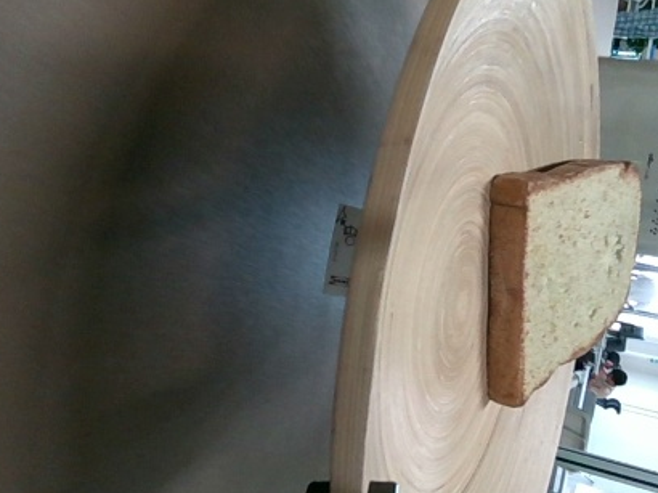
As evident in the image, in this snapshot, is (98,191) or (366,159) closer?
(98,191)

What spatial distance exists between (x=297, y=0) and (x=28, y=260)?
0.399 ft

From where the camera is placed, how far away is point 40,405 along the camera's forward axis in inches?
5.52

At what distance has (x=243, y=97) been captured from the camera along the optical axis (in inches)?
7.43

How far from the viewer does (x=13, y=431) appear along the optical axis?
0.135m

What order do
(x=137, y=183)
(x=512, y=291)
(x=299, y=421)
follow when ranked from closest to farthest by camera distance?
(x=137, y=183)
(x=512, y=291)
(x=299, y=421)

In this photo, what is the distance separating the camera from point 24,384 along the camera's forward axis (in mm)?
136

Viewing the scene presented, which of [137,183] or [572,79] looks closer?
[137,183]

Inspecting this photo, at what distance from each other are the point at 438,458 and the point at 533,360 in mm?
60

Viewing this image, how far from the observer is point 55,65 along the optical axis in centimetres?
13.2

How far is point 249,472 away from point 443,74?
154 millimetres

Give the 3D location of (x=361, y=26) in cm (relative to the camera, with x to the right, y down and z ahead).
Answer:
(1.4, -8.7, 25.0)

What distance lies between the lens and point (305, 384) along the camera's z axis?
0.840 ft

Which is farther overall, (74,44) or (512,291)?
(512,291)

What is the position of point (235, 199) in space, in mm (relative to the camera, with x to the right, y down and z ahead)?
(-28, -14, 193)

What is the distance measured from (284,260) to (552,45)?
134 millimetres

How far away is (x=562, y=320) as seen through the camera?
0.847 ft

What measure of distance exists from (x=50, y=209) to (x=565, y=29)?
20.2 centimetres

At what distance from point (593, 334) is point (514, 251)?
0.084 m

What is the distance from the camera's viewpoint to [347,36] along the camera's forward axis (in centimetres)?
24.2

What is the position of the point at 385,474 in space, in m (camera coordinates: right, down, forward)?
(0.017, 0.068, 0.182)

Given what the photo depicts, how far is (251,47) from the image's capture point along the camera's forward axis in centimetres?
18.8

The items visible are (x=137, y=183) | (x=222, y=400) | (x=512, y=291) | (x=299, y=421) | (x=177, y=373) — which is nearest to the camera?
(x=137, y=183)
